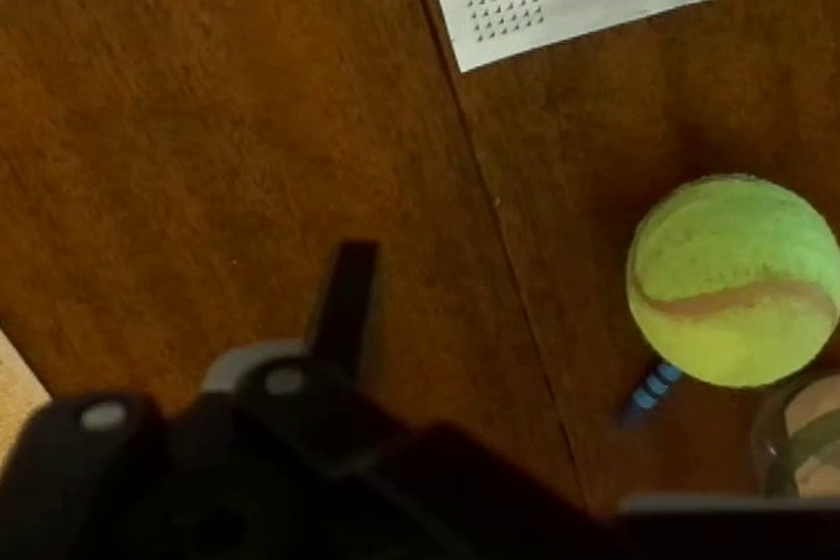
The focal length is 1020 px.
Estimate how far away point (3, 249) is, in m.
0.32
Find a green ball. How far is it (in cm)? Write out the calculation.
Position in the image: (736, 261)
Endpoints: (735, 175), (735, 385)
Span in the image = 385 - 175 = 210 px
Real span ≈ 6.1 cm
Distance from the camera = focal length × real span / span in the image = 1020 × 6.1 / 210 = 29.6 cm
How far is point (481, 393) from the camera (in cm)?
35.8
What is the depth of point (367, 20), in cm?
30.2
